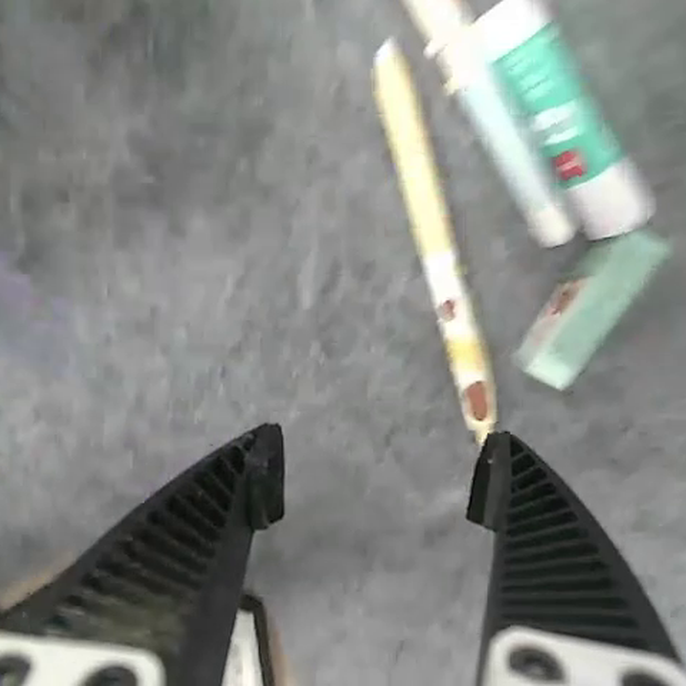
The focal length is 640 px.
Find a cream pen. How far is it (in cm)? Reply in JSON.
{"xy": [428, 243], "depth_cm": 22.6}
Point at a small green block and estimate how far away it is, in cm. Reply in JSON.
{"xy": [585, 306], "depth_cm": 22.4}
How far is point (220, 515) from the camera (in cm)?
10.8
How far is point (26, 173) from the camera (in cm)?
21.6
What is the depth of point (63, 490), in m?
0.25
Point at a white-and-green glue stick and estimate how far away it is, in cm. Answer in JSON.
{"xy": [549, 120], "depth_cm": 20.7}
